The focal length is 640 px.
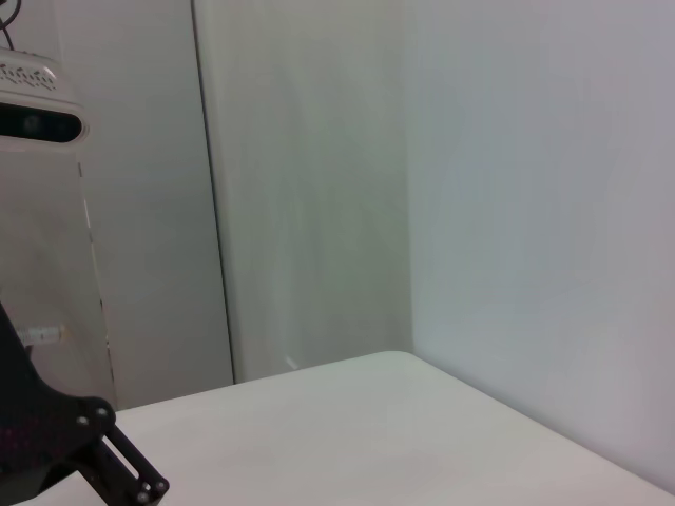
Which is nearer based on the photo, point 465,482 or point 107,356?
point 465,482

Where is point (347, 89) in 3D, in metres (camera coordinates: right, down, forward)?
(0.005, -0.306, 1.180)

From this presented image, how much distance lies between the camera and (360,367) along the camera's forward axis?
805 mm

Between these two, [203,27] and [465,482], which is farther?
[203,27]

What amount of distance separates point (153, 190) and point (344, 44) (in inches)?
40.17

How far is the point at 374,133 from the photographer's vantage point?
3.672 ft

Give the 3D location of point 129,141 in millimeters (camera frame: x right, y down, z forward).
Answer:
(-646, -339, 1925)

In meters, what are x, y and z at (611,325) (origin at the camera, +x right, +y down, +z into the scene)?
(0.225, 0.060, 0.545)

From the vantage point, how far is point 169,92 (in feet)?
6.39

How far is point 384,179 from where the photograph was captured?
111.3 cm

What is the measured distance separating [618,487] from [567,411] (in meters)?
0.10

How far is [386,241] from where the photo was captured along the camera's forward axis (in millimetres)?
1136

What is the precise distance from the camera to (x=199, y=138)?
6.599ft

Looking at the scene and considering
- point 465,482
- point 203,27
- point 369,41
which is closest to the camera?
point 465,482

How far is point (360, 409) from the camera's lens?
68.3 cm

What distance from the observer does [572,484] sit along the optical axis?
528 mm

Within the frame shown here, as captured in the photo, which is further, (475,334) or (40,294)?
(40,294)

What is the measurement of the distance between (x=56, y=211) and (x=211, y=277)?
19.79 inches

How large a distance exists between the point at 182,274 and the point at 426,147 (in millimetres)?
1470

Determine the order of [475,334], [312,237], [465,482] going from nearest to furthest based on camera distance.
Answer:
[465,482] → [475,334] → [312,237]

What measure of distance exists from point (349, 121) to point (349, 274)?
0.997 feet

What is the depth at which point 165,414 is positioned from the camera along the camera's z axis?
27.38 inches

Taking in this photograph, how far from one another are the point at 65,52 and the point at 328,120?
3.210 feet
